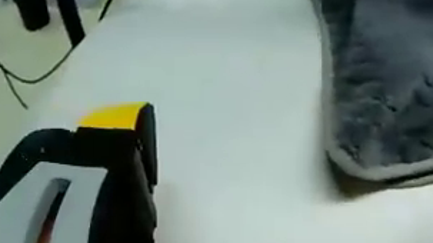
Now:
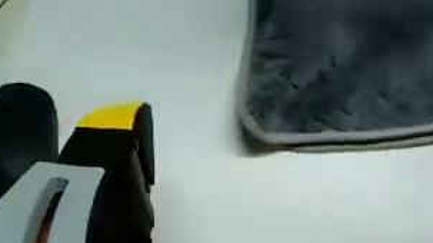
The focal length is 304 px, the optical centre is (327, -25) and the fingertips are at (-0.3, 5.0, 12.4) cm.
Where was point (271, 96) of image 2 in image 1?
[366, 123]
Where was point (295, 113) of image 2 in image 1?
[393, 142]
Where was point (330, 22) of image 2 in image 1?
[414, 41]
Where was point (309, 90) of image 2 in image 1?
[406, 114]
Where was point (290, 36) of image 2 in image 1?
[376, 59]
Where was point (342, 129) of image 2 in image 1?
out of view
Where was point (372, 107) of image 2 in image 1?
out of view
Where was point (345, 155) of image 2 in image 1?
out of view
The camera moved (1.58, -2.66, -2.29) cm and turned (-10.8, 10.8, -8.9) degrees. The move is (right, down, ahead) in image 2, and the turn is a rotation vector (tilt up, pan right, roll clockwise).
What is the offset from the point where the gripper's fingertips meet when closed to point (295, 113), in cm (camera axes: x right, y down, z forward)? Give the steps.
In image 1: (393, 142)
Lens distortion: too large to triangulate
Estimated depth ≈ 17.5 cm
Right of the camera ≈ -2.0 cm
Down from the camera ≈ 8.6 cm
From the fingertips = (right, down, depth) - fingertips = (-2.0, 8.6, 17.5) - (-0.3, 5.0, 12.4) = (-1.7, 3.6, 5.1) cm
Between the fingers? no
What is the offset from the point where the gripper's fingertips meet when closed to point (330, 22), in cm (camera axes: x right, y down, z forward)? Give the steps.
In image 1: (414, 41)
Lens distortion: too large to triangulate
Estimated depth ≈ 26.2 cm
Right of the camera = (x - centre x) · depth / focal length = (330 - 327) · 26.2 / 304 = 0.3 cm
Down from the camera = (y - centre y) · depth / focal length = (22 - (-25)) · 26.2 / 304 = 4.1 cm
From the fingertips = (right, down, depth) - fingertips = (0.3, 4.1, 26.2) - (-0.3, 5.0, 12.4) = (0.6, -0.9, 13.8) cm
Between the fingers? no
